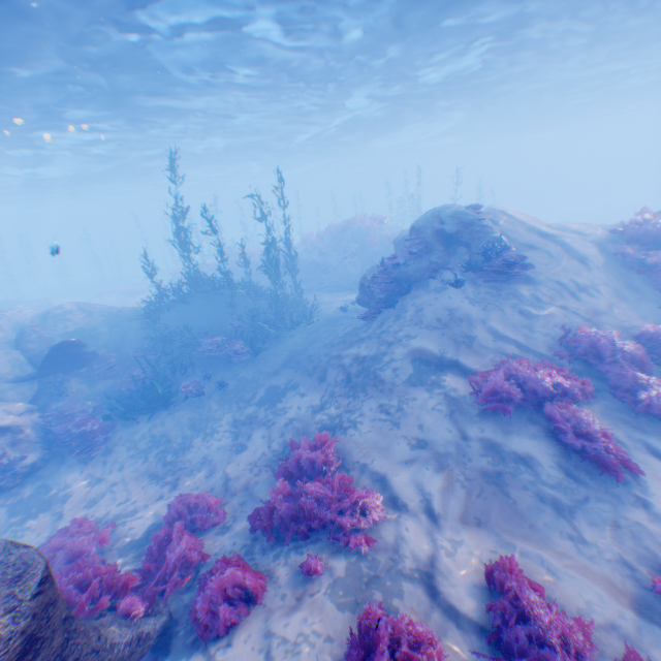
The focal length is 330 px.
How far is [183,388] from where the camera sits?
1284 cm

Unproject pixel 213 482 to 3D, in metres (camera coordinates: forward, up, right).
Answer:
(9.16, -4.22, -3.25)

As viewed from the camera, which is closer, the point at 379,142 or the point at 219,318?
the point at 219,318

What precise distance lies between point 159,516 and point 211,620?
183 inches

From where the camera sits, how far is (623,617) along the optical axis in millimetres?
4387

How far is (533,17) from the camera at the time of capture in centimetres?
1616

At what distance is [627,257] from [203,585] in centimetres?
1441

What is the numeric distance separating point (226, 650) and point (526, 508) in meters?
5.12

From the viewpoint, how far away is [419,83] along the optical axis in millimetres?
23000

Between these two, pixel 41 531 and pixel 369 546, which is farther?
pixel 41 531

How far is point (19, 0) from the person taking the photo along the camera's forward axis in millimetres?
10312

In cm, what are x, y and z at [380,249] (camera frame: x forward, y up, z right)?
(2359, 579, 358)

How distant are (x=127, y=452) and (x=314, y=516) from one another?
8.54 m

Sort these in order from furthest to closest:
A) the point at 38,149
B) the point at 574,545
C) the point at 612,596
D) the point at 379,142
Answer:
the point at 379,142
the point at 38,149
the point at 574,545
the point at 612,596

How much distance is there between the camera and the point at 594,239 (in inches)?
452

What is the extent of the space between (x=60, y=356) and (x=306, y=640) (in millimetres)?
13806

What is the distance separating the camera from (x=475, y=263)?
1105cm

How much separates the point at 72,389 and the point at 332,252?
1767cm

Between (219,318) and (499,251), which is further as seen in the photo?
(219,318)

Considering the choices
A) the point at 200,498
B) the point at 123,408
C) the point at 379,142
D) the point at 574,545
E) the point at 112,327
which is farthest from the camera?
the point at 379,142

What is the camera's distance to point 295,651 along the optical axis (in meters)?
3.89

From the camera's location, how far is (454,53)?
19.0 m

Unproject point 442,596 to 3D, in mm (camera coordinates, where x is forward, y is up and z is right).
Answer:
(4602, -3703, 1560)
